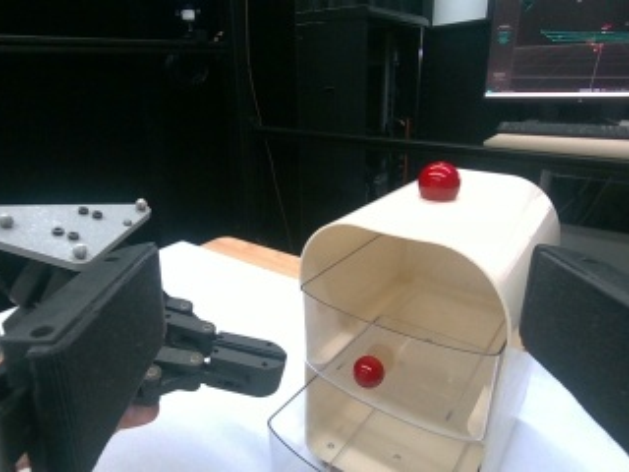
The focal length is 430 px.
From where the camera stands, is the surface at (531, 221) or the monitor at (596, 46) closer?
surface at (531, 221)
quick q: the surface at (67, 185) farther from cam than the surface at (476, 290)?
yes
For this image, determine the depth of the surface at (299, 30). Answer in m. Leave out the unit.
1.65
How much distance separates the camera from the surface at (142, 115), in m? Leave out the unit.
1.35
In terms of distance from the camera, does the surface at (620, 40) exceed the surface at (44, 69)?
yes
